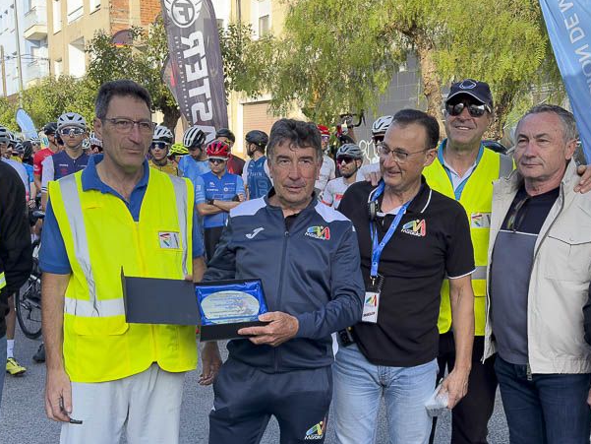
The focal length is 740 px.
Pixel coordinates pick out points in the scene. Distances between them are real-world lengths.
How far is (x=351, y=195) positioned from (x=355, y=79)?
437 inches

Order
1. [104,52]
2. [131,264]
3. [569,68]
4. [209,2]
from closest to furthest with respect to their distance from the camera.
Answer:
[131,264]
[569,68]
[209,2]
[104,52]

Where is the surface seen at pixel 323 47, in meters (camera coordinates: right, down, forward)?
(0.52, -3.21, 14.06)

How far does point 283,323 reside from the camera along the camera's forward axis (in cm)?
271

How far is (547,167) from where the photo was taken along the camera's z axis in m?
3.21

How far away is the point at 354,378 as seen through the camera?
3.33 meters

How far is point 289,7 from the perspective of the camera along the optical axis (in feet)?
48.4

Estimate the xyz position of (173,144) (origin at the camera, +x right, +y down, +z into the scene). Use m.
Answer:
(-1.61, -1.01, 9.96)

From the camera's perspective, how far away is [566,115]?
129 inches

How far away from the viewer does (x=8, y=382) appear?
6697mm

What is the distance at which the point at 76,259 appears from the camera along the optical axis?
2.91m

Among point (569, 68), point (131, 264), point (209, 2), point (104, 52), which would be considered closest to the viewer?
point (131, 264)

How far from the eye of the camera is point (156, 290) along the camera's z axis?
271cm

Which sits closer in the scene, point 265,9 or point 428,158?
point 428,158

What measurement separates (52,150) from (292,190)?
1220 cm

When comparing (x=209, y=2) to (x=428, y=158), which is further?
(x=209, y=2)

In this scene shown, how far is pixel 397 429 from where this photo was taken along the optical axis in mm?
3348

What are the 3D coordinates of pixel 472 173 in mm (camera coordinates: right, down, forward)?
(882, -236, 3690)

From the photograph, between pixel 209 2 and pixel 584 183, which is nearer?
pixel 584 183

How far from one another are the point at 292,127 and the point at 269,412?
1.16 metres

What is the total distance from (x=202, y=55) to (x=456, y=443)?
34.6 feet

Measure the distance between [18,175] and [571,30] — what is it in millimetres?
5590

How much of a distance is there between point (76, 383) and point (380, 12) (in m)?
11.2
